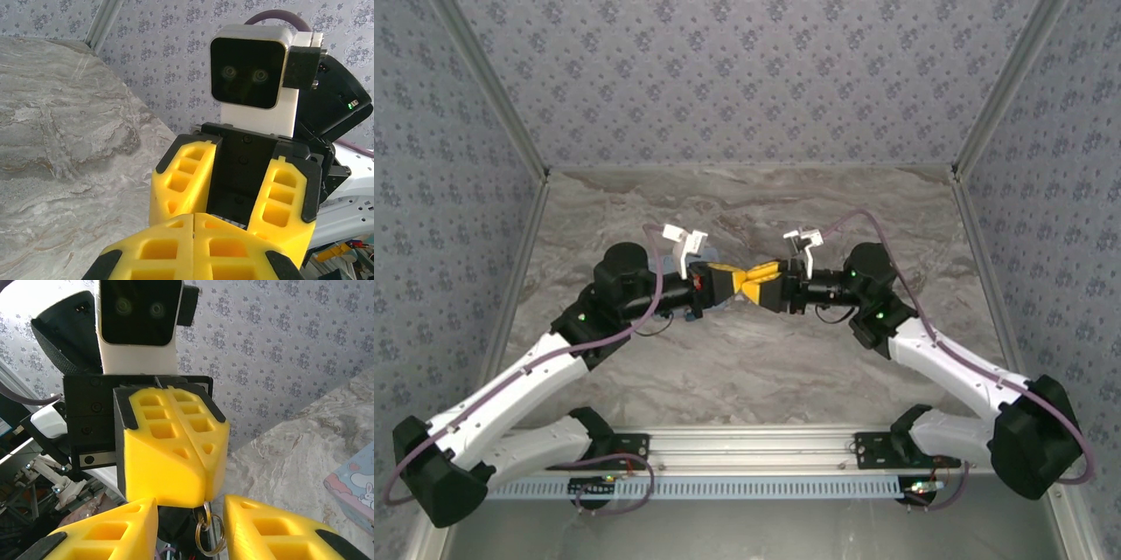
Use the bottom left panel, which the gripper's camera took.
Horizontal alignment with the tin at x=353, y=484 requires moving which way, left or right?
Right

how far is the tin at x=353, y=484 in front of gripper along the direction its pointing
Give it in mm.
Around 172 mm

